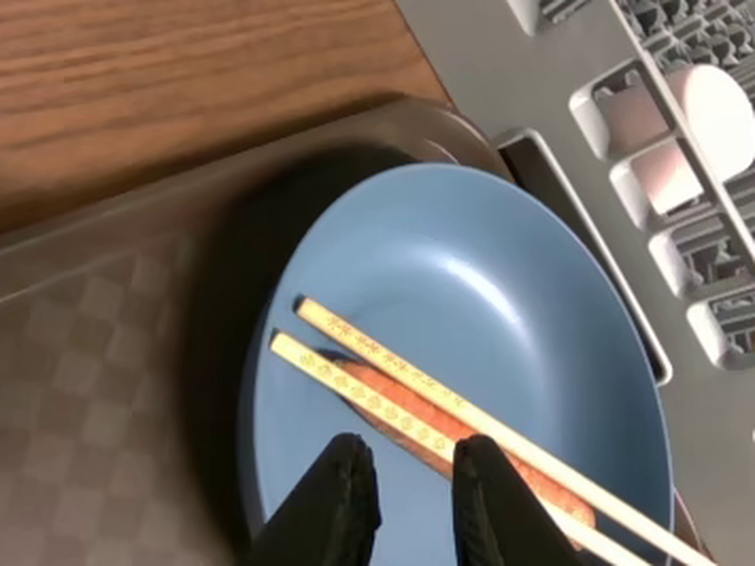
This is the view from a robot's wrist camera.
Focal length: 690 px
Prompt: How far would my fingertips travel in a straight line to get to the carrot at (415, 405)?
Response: roughly 6.5 inches

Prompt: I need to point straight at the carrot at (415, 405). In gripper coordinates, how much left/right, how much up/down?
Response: 0.1 inches right; 4.0 inches down

